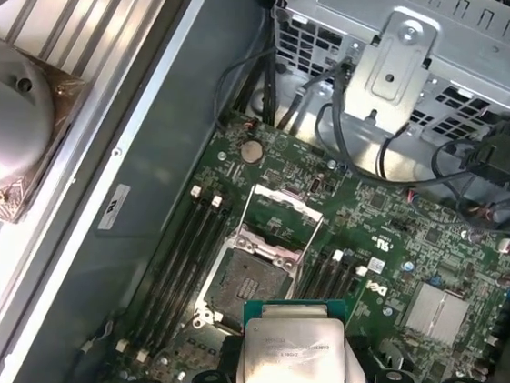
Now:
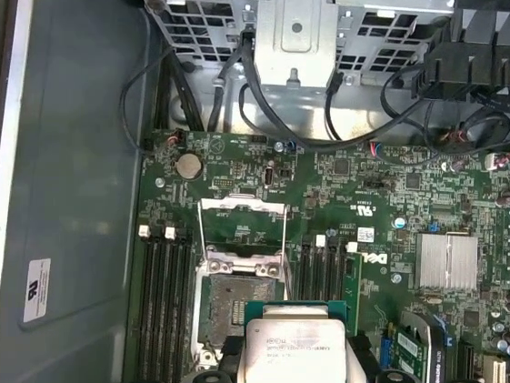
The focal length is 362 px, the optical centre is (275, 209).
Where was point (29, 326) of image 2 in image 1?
[99, 233]
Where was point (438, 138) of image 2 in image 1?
[468, 209]
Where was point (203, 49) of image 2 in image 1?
[300, 60]
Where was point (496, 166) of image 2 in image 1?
[508, 251]
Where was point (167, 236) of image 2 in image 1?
[213, 202]
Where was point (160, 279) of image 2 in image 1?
[192, 236]
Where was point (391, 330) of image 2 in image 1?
hidden
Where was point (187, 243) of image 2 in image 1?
[226, 215]
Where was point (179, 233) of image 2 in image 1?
[223, 204]
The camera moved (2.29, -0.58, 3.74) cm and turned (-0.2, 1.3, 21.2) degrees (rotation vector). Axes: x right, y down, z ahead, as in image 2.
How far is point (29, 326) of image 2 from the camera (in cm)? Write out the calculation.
Same point in image 1: (99, 233)
Lens distortion: small
Corrected for the turn = (99, 233) rotated by (0.2, -1.3, -21.2) degrees = (110, 296)
Parallax in x = 110 - 29 = 81 px
Pixels from centre = 110 - 275 = -165 px
Depth = (focal length * move right - pixels from centre * move ahead) / parallax = (362 * 2.29 - (-165) * 3.74) / 81 = (828.98 - (-617.1)) / 81 = 1446.08 / 81 = 17.9 cm
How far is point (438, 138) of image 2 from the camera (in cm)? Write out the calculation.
Same point in image 1: (468, 209)
Lens distortion: small
Corrected for the turn = (468, 209) rotated by (0.2, -1.3, -21.2) degrees = (445, 140)
Parallax in x = 445 - 438 = 7 px, too small to triangulate
Estimated depth: about 28.8 cm
